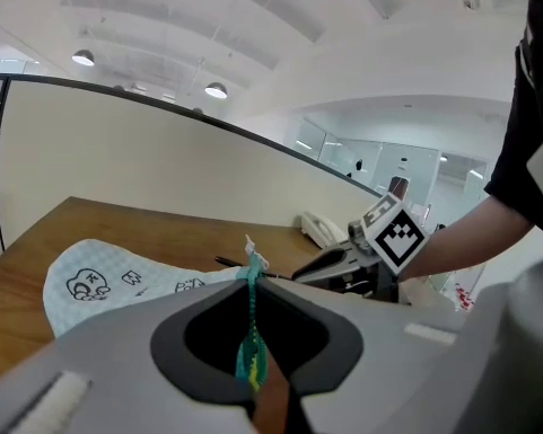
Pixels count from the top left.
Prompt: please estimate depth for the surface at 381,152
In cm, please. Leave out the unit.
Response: 342.0

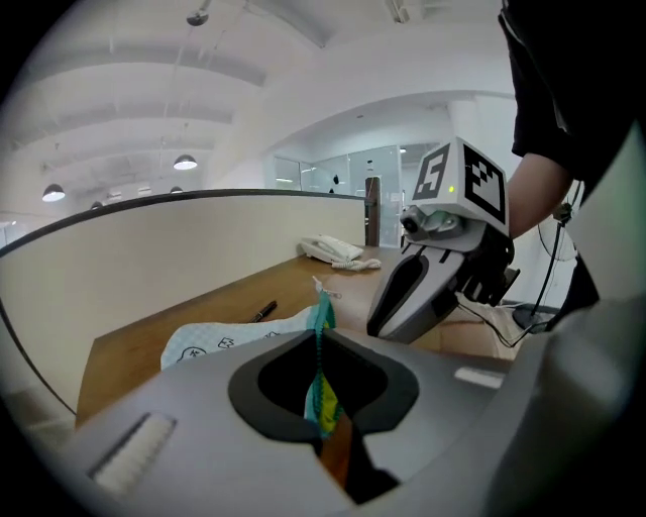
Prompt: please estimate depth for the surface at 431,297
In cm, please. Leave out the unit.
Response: 9.6

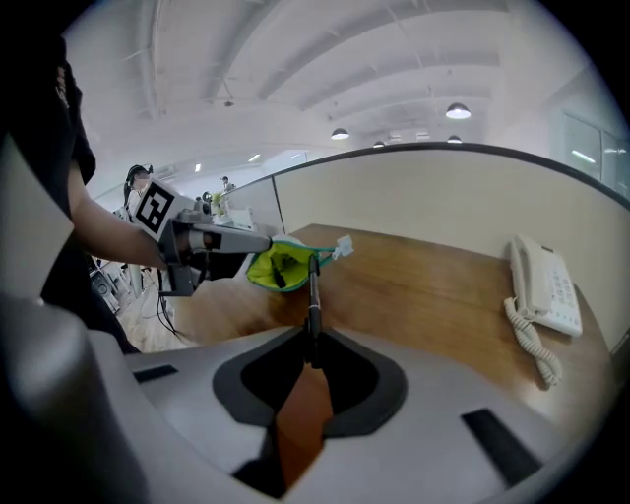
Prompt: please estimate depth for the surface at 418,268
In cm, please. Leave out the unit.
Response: 28.6

